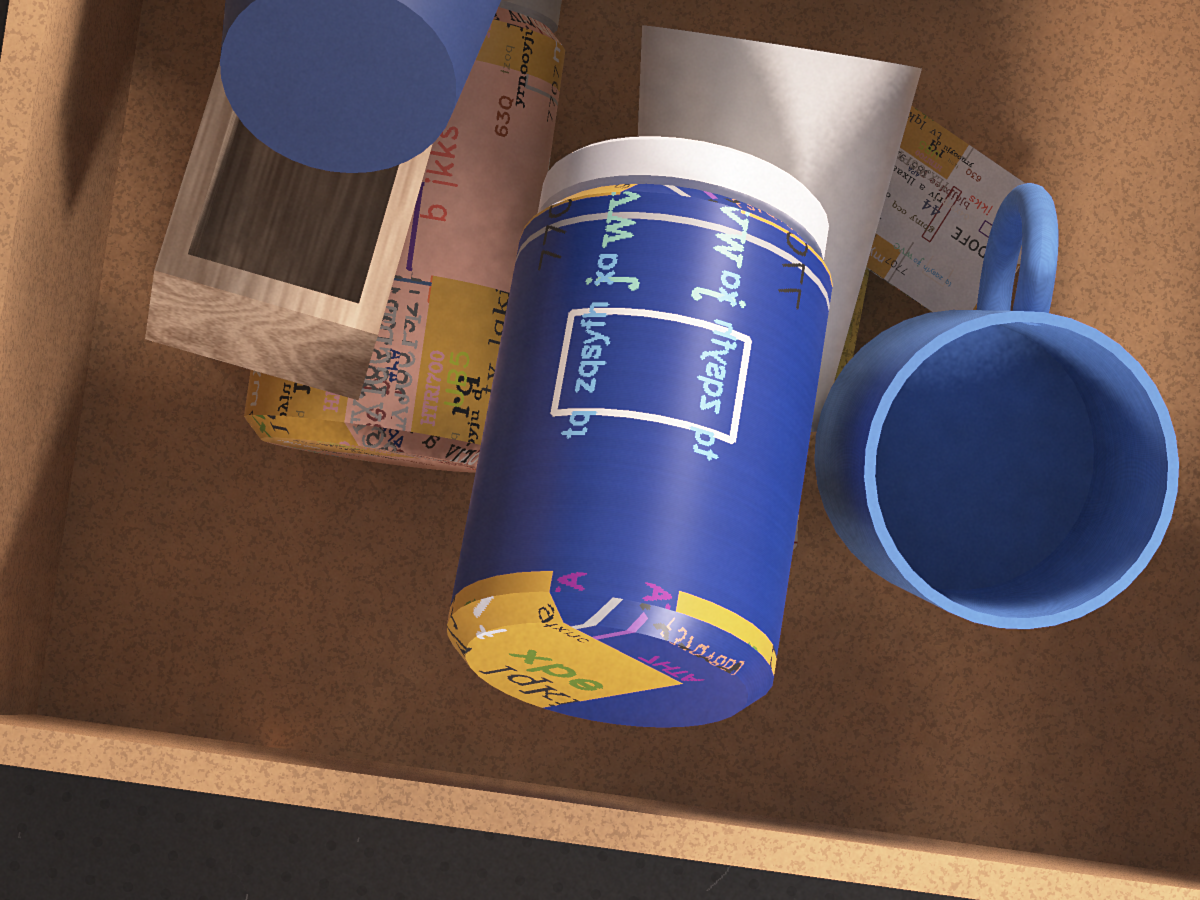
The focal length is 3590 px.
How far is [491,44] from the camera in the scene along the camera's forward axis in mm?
1075

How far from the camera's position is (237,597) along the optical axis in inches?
44.89

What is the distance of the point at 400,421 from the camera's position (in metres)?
1.063

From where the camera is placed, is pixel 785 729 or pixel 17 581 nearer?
pixel 17 581

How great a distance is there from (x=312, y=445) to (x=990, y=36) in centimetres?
25.7

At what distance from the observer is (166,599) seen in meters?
1.140

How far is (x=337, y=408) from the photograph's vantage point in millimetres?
1064

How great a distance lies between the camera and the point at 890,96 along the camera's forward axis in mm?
1043

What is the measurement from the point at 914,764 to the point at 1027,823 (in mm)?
40

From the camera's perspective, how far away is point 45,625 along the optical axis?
113.1 cm

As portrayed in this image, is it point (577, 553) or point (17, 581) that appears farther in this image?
point (17, 581)

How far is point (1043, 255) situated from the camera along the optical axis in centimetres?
98.4

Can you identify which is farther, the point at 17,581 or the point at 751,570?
the point at 17,581

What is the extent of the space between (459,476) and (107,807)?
6.04 inches

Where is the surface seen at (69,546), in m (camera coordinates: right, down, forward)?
(-0.169, 0.031, 1.141)

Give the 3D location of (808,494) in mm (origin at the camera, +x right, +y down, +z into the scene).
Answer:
(66, 14, 1143)

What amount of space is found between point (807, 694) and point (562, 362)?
230 millimetres

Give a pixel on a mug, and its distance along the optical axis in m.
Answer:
(1000, 447), 1.068 m
